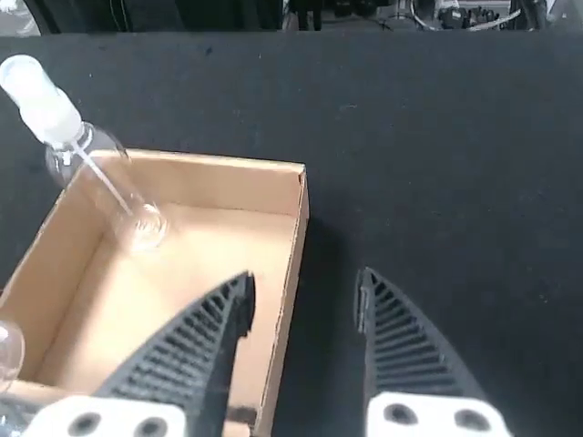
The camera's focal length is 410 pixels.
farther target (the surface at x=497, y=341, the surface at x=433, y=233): The surface at x=433, y=233.
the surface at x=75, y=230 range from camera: 26.4 cm.
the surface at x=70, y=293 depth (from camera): 26.8 cm.
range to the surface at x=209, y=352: 9.4 cm.
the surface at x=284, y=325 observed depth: 22.5 cm.
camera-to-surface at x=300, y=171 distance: 24.6 cm.
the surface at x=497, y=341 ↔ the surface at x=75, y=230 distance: 26.0 cm.
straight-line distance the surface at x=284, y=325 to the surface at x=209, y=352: 13.5 cm.
